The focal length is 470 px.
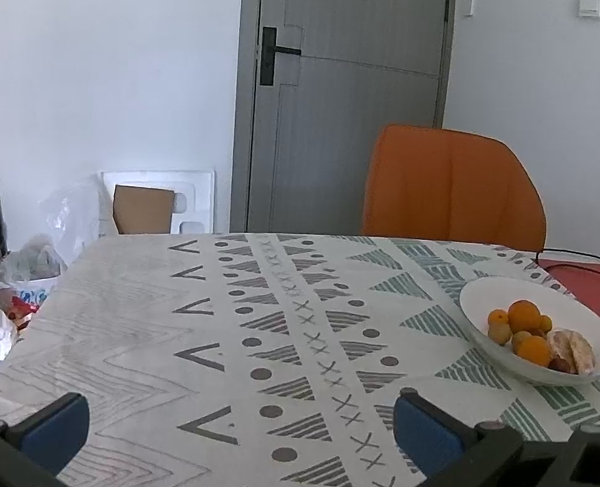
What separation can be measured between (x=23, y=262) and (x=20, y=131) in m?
0.540

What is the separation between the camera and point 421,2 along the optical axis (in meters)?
1.731

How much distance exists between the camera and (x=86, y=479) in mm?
252

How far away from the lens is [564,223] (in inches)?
48.41

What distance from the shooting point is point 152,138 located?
1.732m

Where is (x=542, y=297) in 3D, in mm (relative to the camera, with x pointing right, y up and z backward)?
(312, -61, -534)

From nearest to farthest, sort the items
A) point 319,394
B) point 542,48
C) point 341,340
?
point 319,394, point 341,340, point 542,48

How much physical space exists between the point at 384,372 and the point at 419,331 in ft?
0.287

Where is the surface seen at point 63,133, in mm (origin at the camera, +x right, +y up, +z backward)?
(-926, 460, -1642)

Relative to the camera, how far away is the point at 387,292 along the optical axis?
55.3 centimetres

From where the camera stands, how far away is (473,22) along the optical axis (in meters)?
1.626

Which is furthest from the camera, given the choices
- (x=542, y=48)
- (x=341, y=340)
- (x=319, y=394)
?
(x=542, y=48)

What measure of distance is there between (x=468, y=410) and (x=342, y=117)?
1.625 metres

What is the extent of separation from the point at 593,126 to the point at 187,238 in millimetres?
1133

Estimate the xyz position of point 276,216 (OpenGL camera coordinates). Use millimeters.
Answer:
(-96, 114, -1946)

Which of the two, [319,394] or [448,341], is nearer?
[319,394]

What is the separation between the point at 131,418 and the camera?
313 millimetres

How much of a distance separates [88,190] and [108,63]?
50.5cm

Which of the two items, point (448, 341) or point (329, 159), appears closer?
point (448, 341)

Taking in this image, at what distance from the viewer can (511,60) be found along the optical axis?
4.694ft

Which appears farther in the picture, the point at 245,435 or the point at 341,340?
the point at 341,340

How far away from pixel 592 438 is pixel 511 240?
1.019m

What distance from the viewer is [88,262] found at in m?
0.554
